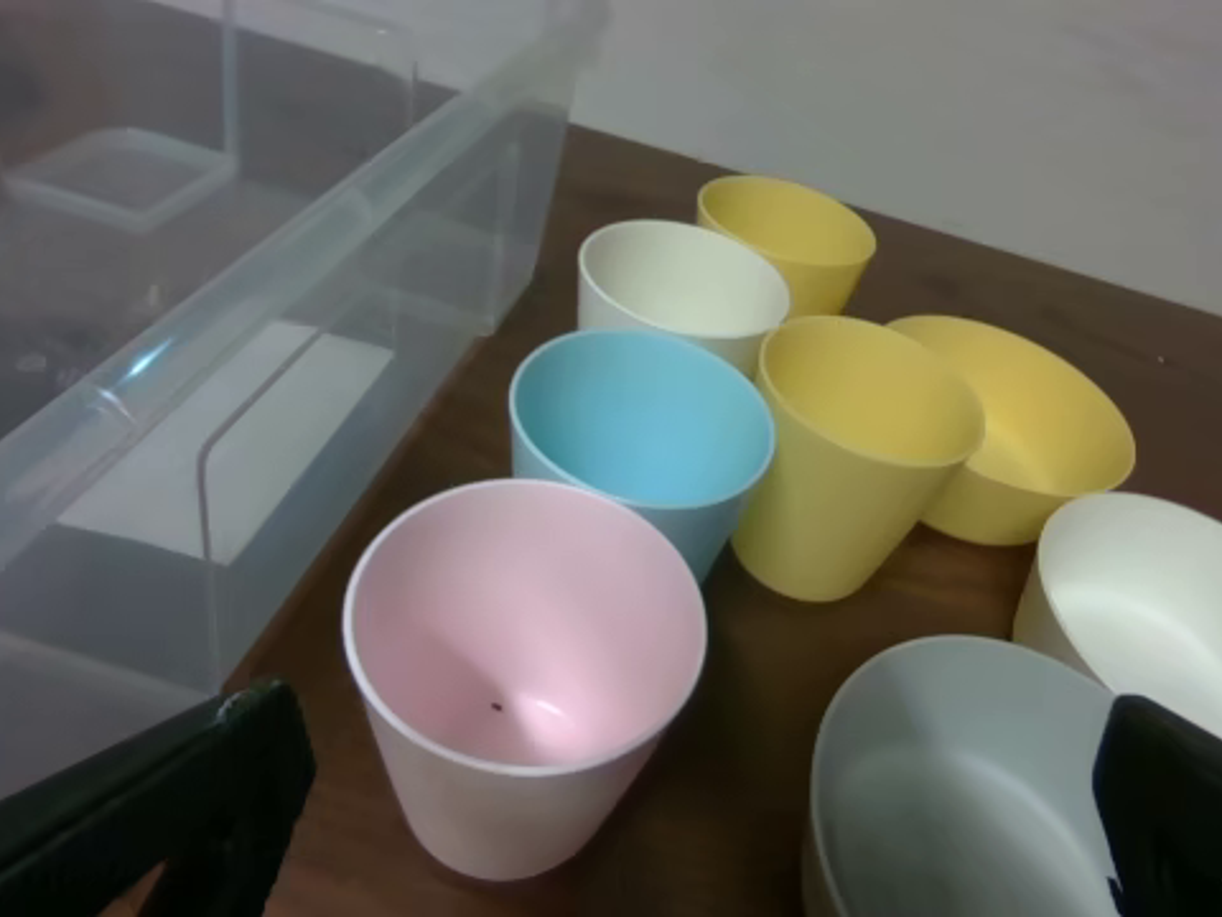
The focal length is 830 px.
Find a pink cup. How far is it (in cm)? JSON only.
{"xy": [533, 640], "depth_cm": 23.5}
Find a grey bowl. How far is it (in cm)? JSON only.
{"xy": [978, 767], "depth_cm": 26.1}
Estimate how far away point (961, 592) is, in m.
0.326
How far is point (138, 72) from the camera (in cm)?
41.4
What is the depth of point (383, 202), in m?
0.196
